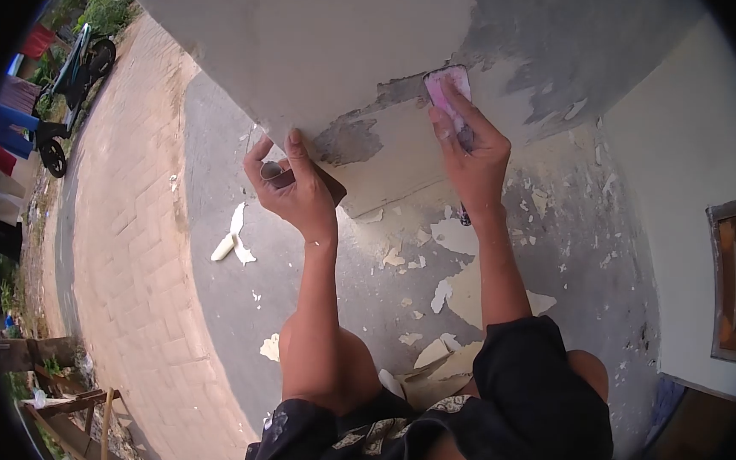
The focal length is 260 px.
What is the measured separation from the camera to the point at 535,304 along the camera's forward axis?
1.785 ft

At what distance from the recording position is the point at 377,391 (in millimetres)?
377

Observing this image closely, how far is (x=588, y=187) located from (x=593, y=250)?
7.20 inches

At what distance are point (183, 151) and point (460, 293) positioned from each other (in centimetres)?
120.2

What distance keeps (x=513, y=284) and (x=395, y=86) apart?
0.268 metres

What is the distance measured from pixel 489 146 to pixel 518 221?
457 mm

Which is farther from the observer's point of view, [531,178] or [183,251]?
[183,251]

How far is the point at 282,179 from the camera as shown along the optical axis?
242 mm

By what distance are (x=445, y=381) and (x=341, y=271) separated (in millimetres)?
383

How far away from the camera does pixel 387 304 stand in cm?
62.4

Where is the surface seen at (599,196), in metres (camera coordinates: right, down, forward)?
(0.670, -0.101, 0.533)

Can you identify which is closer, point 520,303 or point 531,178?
point 520,303

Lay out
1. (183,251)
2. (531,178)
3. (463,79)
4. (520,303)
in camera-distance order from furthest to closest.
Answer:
(183,251) → (531,178) → (520,303) → (463,79)

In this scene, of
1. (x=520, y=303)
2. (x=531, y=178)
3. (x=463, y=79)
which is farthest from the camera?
(x=531, y=178)

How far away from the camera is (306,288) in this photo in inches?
10.98

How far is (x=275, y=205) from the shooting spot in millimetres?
244

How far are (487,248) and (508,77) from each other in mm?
214

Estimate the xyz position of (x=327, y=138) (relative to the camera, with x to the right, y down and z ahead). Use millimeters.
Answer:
(-42, -96, 260)

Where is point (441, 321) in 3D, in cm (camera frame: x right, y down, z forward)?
(17.8, 22.3, 59.4)

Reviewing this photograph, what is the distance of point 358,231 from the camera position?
65.4 centimetres

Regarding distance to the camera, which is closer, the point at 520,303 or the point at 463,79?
the point at 463,79

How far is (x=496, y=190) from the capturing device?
246 mm

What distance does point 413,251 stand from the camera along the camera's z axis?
2.055ft
